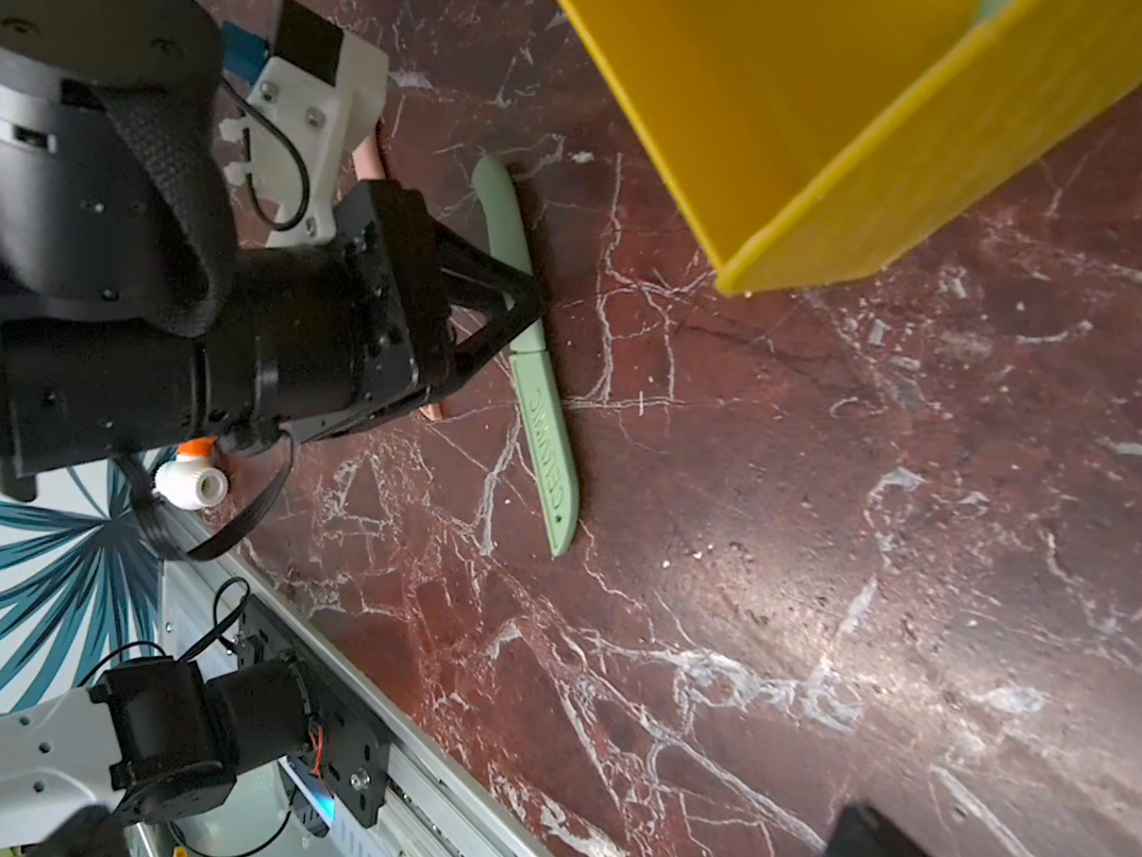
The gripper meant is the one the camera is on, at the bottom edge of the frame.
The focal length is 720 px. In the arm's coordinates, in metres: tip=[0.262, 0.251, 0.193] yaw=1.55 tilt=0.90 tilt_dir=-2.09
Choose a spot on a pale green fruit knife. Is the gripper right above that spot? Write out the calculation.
Pale green fruit knife: at (546, 431)
Spot straight below the gripper: (920, 579)
Error right in the image ≈ -0.148 m
Error up in the image ≈ 0.033 m
Image right, in the arm's axes = (cos(yaw), sin(yaw)) = (cos(1.55), sin(1.55)) = (0.021, 1.000)
Image up, in the arm's axes = (-sin(yaw), cos(yaw)) = (-1.000, 0.021)
Move = error right × image right + error up × image up = -0.148 × (0.021, 1.000) + 0.033 × (-1.000, 0.021) = (-0.036, -0.147) m
Goal = tip + move = (0.262, 0.251) + (-0.036, -0.147) = (0.226, 0.104) m
Distance to move = √((-0.036)² + (-0.147)²) = 0.151 m
Lined up (within 0.02 m)? 0.151 ≥ 0.02, so no
